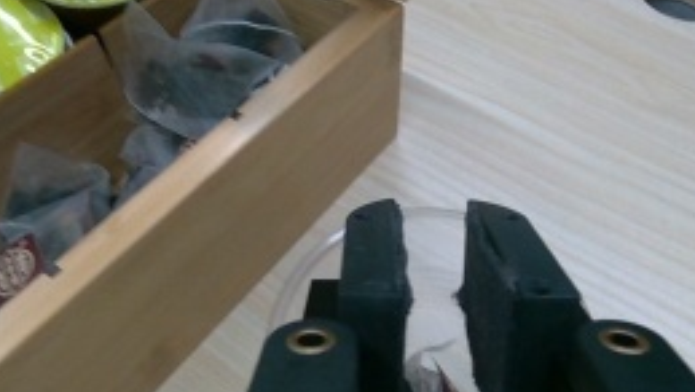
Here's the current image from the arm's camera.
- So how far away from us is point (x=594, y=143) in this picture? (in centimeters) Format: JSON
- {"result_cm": 27.8}
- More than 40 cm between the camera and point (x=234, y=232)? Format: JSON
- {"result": false}
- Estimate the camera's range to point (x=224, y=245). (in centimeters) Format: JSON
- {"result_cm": 20.2}
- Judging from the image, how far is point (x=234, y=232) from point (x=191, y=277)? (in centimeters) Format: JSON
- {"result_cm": 2.1}
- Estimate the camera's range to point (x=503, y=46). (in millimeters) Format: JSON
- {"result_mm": 321}
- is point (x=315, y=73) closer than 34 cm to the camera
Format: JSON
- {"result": true}
